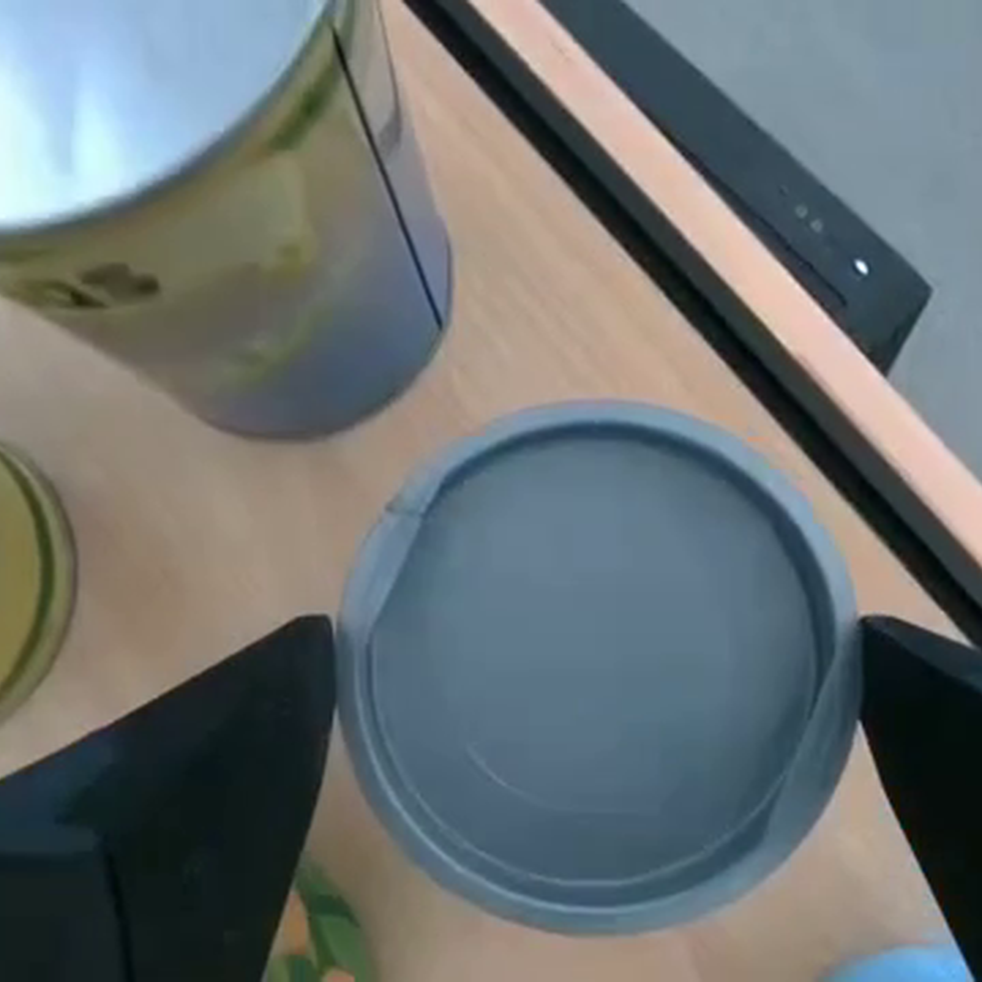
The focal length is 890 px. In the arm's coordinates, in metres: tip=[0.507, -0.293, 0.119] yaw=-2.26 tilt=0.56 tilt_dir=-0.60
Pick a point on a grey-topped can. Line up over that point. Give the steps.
Grey-topped can: at (596, 656)
Where the gripper would land: (609, 646)
Error right in the image ≈ -0.002 m
Error up in the image ≈ -0.001 m
Image right, in the arm's axes = (cos(yaw), sin(yaw)) = (cos(-2.26), sin(-2.26)) = (-0.636, -0.772)
Image up, in the arm's axes = (-sin(yaw), cos(yaw)) = (0.772, -0.636)
Move = error right · image right + error up · image up = -0.002 · (-0.636, -0.772) + (-0.001) · (0.772, -0.636) = (0.001, 0.002) m
Goal = tip + move = (0.507, -0.293) + (0.001, 0.002) = (0.508, -0.291) m
Distance to move = √(0.001² + 0.002²) = 0.002 m
Lined up before moving (within 0.02 m)? 0.002 < 0.02, so yes
